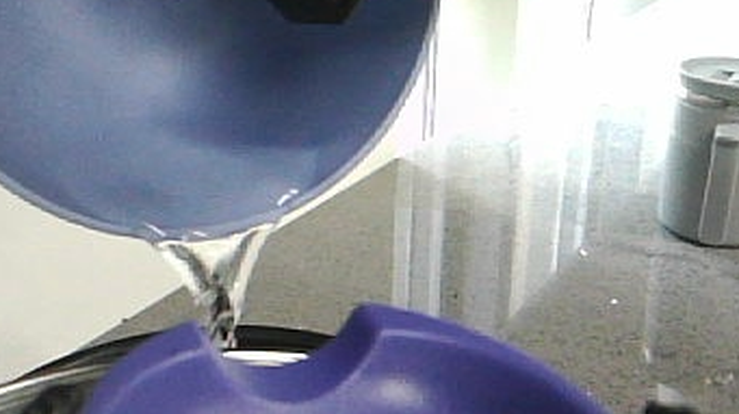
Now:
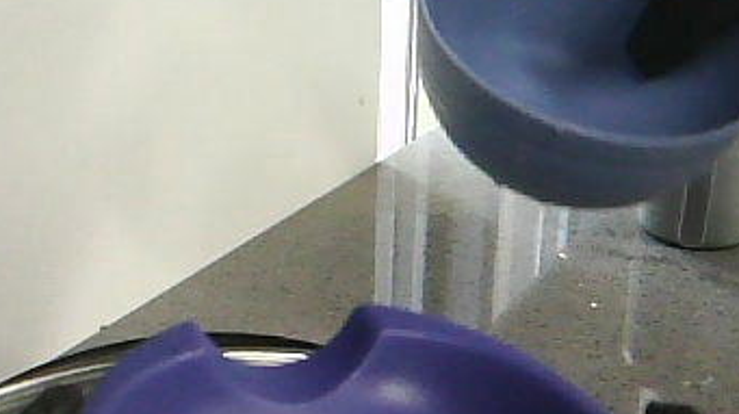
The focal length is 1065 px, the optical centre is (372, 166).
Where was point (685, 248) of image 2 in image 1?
[707, 245]
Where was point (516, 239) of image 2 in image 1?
[535, 236]
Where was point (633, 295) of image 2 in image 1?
[655, 293]
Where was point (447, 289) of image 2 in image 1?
[465, 285]
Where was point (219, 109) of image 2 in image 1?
hidden
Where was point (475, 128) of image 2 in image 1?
moved
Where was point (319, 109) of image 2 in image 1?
hidden
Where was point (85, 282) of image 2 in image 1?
[106, 275]
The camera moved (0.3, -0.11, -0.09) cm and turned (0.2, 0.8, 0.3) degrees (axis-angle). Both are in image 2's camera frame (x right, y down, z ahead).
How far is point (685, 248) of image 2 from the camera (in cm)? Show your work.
In image 1: (707, 245)
Lens distortion: small
Corrected for the turn = (707, 245) rotated by (-0.2, -0.8, -0.3) degrees = (691, 247)
Disparity in x = 691 - 685 = 6 px, too small to triangulate
Depth ≈ 79.4 cm
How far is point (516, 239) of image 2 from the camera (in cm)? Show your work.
In image 1: (535, 236)
Lens distortion: small
Corrected for the turn = (535, 236) rotated by (-0.2, -0.8, -0.3) degrees = (520, 239)
Disparity in x = 520 - 516 = 4 px, too small to triangulate
Depth ≈ 80.3 cm
